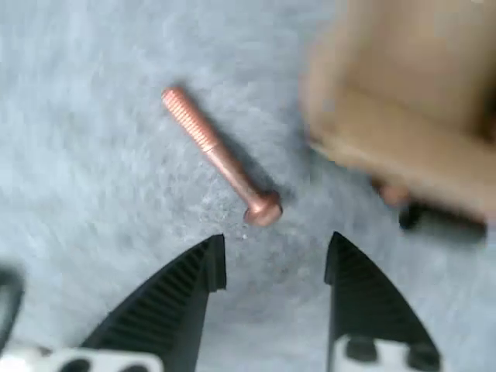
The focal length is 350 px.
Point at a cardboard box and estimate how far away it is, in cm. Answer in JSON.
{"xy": [403, 101], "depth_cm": 14.3}
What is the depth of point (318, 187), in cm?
16.9
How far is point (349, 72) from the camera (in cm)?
13.9
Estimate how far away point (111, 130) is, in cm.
15.9
